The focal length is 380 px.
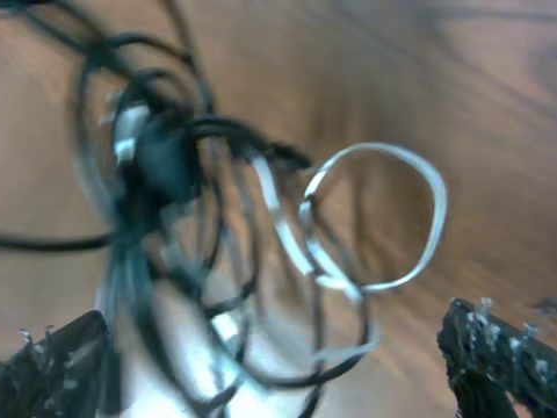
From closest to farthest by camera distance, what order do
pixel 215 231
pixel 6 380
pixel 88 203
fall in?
pixel 6 380 → pixel 215 231 → pixel 88 203

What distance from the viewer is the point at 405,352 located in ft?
0.807

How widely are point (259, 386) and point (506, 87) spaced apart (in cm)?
28.1

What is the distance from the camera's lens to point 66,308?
0.313 m

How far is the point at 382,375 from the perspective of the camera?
0.804 ft

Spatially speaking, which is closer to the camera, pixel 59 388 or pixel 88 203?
pixel 59 388

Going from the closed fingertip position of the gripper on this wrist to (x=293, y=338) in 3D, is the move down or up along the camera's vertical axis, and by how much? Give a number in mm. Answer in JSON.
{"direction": "down", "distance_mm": 56}

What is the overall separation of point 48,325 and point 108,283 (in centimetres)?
6.5

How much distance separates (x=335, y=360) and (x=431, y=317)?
6.9 cm

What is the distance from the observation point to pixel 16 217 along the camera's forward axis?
1.166ft

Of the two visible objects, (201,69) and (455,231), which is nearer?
(455,231)

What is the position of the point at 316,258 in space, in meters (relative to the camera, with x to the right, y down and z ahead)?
(0.027, 0.036, 0.278)

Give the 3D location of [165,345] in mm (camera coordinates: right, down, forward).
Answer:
(-86, 104, 283)

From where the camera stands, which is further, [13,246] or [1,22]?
[1,22]

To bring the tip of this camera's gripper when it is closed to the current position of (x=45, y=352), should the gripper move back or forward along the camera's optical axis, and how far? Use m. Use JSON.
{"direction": "back", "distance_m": 0.023}

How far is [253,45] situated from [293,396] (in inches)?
11.69

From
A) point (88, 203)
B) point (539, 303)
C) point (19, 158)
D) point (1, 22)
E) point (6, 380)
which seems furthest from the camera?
point (1, 22)

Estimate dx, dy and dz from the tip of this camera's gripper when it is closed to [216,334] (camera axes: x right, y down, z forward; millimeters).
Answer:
(-42, 59, 182)

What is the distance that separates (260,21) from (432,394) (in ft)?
1.106

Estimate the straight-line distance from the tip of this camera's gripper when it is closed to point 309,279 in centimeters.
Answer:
18.2

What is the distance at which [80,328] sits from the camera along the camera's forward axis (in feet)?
0.270

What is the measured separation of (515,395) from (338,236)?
210 mm

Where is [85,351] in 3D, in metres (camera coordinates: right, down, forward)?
(-0.043, 0.032, 0.082)

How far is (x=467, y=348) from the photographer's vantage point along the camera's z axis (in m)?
0.083

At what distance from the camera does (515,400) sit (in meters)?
0.070

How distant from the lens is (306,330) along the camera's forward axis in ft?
0.865

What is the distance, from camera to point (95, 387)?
87 millimetres
